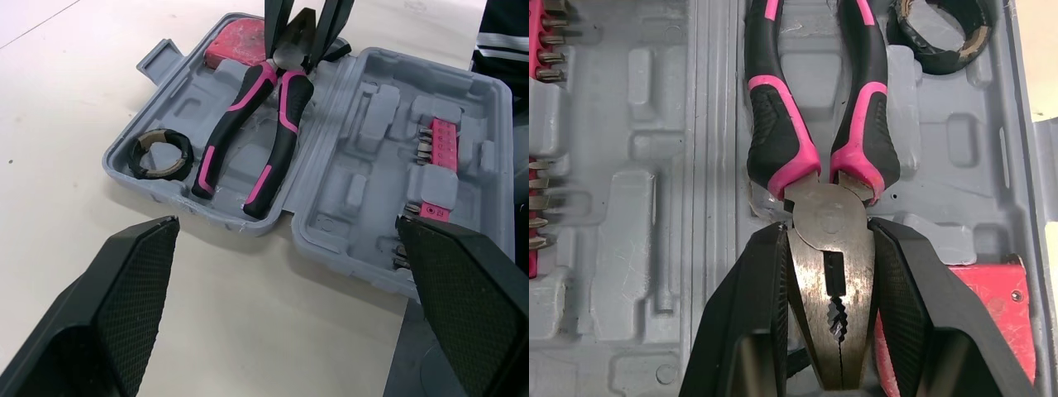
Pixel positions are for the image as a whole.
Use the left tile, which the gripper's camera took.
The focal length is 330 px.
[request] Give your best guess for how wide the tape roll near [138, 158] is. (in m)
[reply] about 0.043 m
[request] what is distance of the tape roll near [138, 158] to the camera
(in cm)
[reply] about 21.3 cm
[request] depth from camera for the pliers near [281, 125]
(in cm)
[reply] about 20.7 cm
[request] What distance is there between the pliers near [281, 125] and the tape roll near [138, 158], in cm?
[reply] about 9.6 cm
